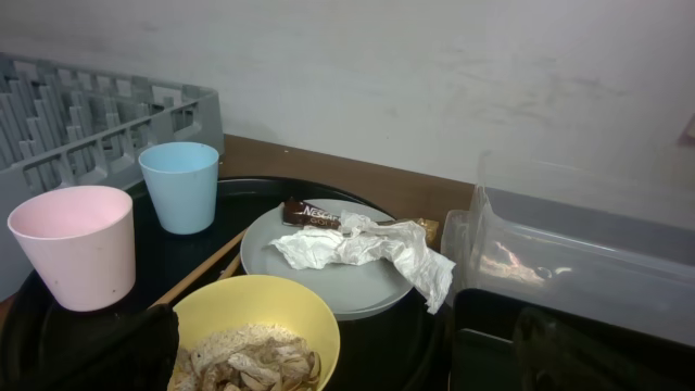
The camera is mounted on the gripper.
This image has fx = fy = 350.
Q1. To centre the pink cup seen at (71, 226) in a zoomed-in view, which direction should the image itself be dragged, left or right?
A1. Right.

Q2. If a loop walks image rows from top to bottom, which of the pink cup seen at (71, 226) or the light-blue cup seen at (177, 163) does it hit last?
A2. The pink cup.

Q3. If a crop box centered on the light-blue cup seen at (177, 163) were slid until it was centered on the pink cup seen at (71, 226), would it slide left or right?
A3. Left.

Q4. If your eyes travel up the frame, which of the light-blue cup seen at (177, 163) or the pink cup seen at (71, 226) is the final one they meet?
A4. The light-blue cup.

